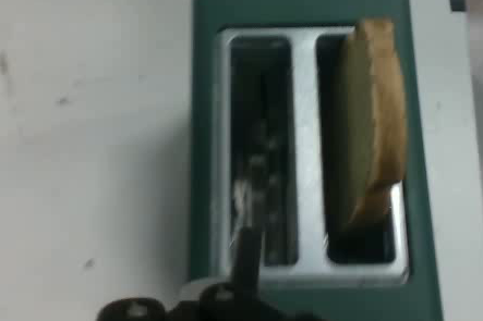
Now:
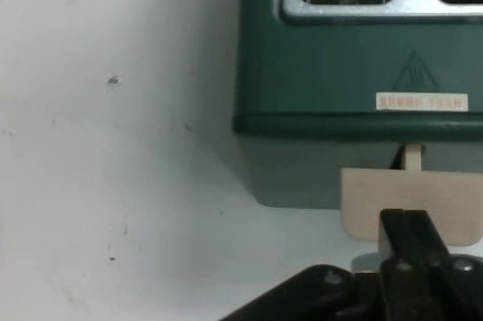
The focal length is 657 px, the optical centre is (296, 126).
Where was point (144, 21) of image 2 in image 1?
[113, 211]
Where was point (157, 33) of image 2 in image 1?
[123, 221]
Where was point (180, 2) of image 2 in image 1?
[143, 194]
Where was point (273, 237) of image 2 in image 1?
out of view
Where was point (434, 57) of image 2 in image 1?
[325, 309]
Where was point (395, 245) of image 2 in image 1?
out of view
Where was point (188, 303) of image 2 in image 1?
out of view
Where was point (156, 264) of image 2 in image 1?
out of view
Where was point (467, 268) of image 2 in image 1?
out of view
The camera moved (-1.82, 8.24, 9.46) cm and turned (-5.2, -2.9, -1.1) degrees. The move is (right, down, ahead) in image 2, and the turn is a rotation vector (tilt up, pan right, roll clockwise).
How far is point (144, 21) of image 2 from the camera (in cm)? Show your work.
Match in image 1: (113, 211)
Lens distortion: small
Corrected for the turn = (113, 211) rotated by (5.2, 2.9, 1.1) degrees = (149, 147)
Disparity in y = 147 − 21 = 126 px
Pixels from centre = 147 − 126 = 21 px
Depth = (focal length × move down − pixels from centre × move ahead) / disparity = (657 × 8.24 − 21 × 9.46) / 126 = (5413.68 − 198.66) / 126 = 5215.02 / 126 = 41.4 cm
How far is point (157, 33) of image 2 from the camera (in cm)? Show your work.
Match in image 1: (123, 221)
Lens distortion: small
Corrected for the turn = (123, 221) rotated by (5.2, 2.9, 1.1) degrees = (158, 157)
Disparity in y = 157 − 33 = 124 px
Pixels from centre = 157 − 126 = 31 px
Depth = (focal length × move down − pixels from centre × move ahead) / disparity = (657 × 8.24 − 31 × 9.46) / 124 = (5413.68 − 293.26) / 124 = 5120.42 / 124 = 41.3 cm
